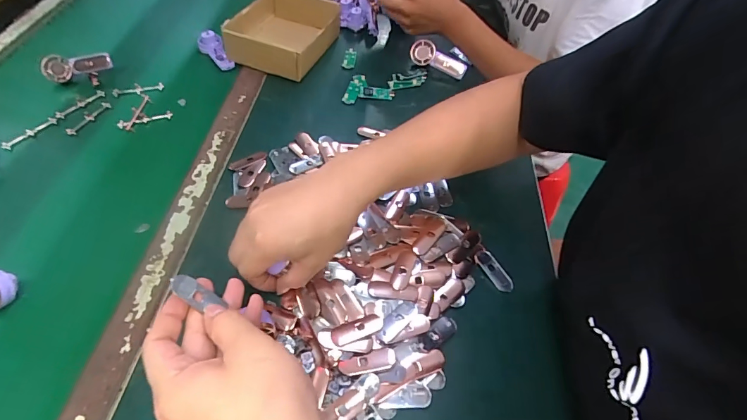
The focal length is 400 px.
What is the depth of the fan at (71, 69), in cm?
61.0
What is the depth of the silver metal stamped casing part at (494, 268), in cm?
43.4
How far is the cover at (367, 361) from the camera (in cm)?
36.1
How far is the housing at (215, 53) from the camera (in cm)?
65.2
